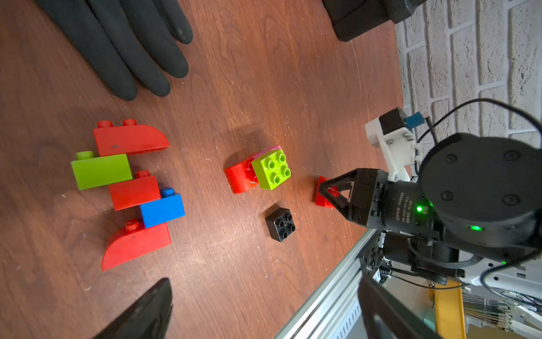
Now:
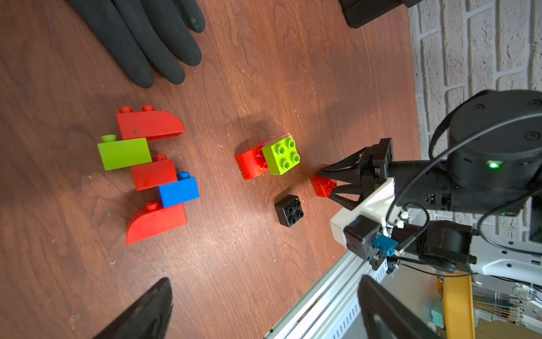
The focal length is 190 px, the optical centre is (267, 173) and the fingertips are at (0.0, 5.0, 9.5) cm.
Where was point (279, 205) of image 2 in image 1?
[270, 219]
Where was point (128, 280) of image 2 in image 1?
[104, 307]
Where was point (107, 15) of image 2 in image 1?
[87, 25]
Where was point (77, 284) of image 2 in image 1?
[45, 314]
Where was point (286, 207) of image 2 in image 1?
[277, 221]
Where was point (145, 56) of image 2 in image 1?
[128, 68]
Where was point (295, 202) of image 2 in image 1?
[286, 216]
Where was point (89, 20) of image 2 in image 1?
[67, 30]
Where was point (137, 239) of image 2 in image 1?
[114, 264]
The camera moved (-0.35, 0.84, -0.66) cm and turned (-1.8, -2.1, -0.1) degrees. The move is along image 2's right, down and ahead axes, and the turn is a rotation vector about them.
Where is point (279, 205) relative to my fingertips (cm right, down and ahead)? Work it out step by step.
Same point in image 1: (270, 219)
Lens distortion: small
Corrected for the turn = (270, 219) rotated by (1.8, 2.1, 0.1) degrees = (277, 213)
Parallax in y = 213 - 205 = 8 px, too small to triangulate
Depth by eye ≈ 26.9 cm
Right of the camera ≈ 1.8 cm
Down from the camera ≈ 4.3 cm
From the fingertips = (right, down, depth) - fingertips = (1.8, 4.3, 26.9) - (0.0, 5.0, 9.5) = (1.8, -0.7, 17.4) cm
Between the fingers? no
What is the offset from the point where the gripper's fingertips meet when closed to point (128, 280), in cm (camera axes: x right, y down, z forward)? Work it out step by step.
Same point in image 1: (104, 307)
Lens distortion: small
Corrected for the turn = (104, 307) rotated by (1.8, 2.1, 0.1) degrees = (119, 294)
Parallax in y = 294 - 280 = 14 px
Pixels from centre = 294 - 173 = 121 px
Depth = (focal length * move down - pixels from centre * move ahead) / parallax = (190 * 0.84 - 121 * (-0.66)) / 14 = (159.6 - (-79.86)) / 14 = 239.46 / 14 = 17.1 cm
Right of the camera ≈ -12.5 cm
Down from the camera ≈ 9.0 cm
From the fingertips = (right, down, depth) - fingertips = (-12.5, 9.0, 17.1) - (0.0, 5.0, 9.5) = (-12.5, 4.0, 7.6) cm
Between the fingers? no
